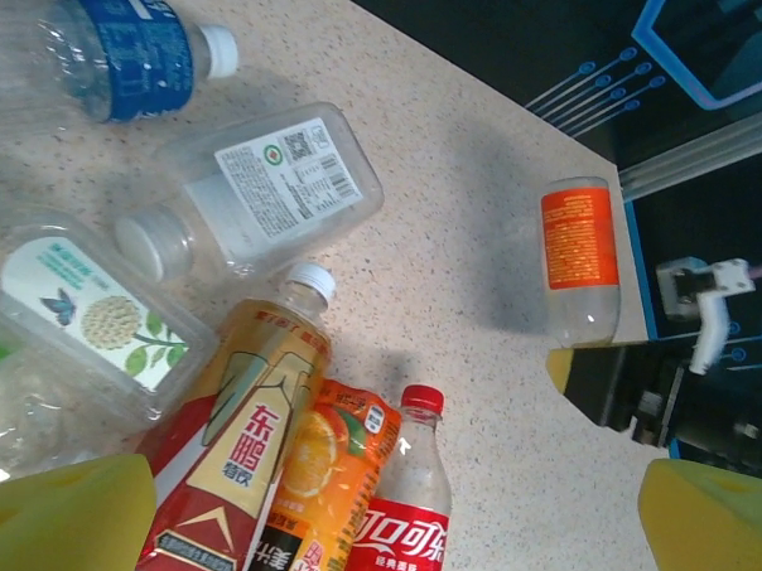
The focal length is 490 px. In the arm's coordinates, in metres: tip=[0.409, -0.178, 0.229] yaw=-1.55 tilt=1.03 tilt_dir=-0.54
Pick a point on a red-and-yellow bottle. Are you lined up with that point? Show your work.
Red-and-yellow bottle: at (245, 473)
Spot straight below the gripper: (117, 474)
Error right in the image ≈ 0.039 m
Error up in the image ≈ 0.001 m
Image right, in the arm's axes = (cos(yaw), sin(yaw)) = (cos(-1.55), sin(-1.55)) = (0.021, -1.000)
Image up, in the arm's axes = (-sin(yaw), cos(yaw)) = (1.000, 0.021)
Move = error right * image right + error up * image up = 0.039 * (0.021, -1.000) + 0.001 * (1.000, 0.021) = (0.002, -0.039) m
Target = tip + move = (0.409, -0.178) + (0.002, -0.039) = (0.411, -0.217) m
Distance to move = sqrt(0.002^2 + (-0.039)^2) = 0.039 m
Lined up (within 0.02 m)? 0.039 >= 0.02, so no
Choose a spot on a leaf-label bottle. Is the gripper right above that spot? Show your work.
Leaf-label bottle: at (86, 315)
Spot straight below the gripper: (117, 474)
Error right in the image ≈ -0.037 m
Error up in the image ≈ 0.063 m
Image right, in the arm's axes = (cos(yaw), sin(yaw)) = (cos(-1.55), sin(-1.55)) = (0.021, -1.000)
Image up, in the arm's axes = (-sin(yaw), cos(yaw)) = (1.000, 0.021)
Move = error right * image right + error up * image up = -0.037 * (0.021, -1.000) + 0.063 * (1.000, 0.021) = (0.062, 0.038) m
Target = tip + move = (0.409, -0.178) + (0.062, 0.038) = (0.471, -0.140) m
Distance to move = sqrt(0.062^2 + 0.038^2) = 0.073 m
Lined up (within 0.02 m)? 0.073 >= 0.02, so no
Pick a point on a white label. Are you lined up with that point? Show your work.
White label: at (269, 190)
Spot straight below the gripper: (117, 474)
Error right in the image ≈ 0.041 m
Error up in the image ≈ 0.158 m
Image right, in the arm's axes = (cos(yaw), sin(yaw)) = (cos(-1.55), sin(-1.55)) = (0.021, -1.000)
Image up, in the arm's axes = (-sin(yaw), cos(yaw)) = (1.000, 0.021)
Move = error right * image right + error up * image up = 0.041 * (0.021, -1.000) + 0.158 * (1.000, 0.021) = (0.159, -0.038) m
Target = tip + move = (0.409, -0.178) + (0.159, -0.038) = (0.568, -0.216) m
Distance to move = sqrt(0.159^2 + (-0.038)^2) = 0.163 m
Lined up (within 0.02 m)? 0.163 >= 0.02, so no
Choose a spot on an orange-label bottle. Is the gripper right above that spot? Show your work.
Orange-label bottle: at (579, 252)
Spot straight below the gripper: (117, 474)
Error right in the image ≈ 0.259 m
Error up in the image ≈ 0.161 m
Image right, in the arm's axes = (cos(yaw), sin(yaw)) = (cos(-1.55), sin(-1.55)) = (0.021, -1.000)
Image up, in the arm's axes = (-sin(yaw), cos(yaw)) = (1.000, 0.021)
Move = error right * image right + error up * image up = 0.259 * (0.021, -1.000) + 0.161 * (1.000, 0.021) = (0.166, -0.256) m
Target = tip + move = (0.409, -0.178) + (0.166, -0.256) = (0.575, -0.434) m
Distance to move = sqrt(0.166^2 + (-0.256)^2) = 0.305 m
Lined up (within 0.02 m)? 0.305 >= 0.02, so no
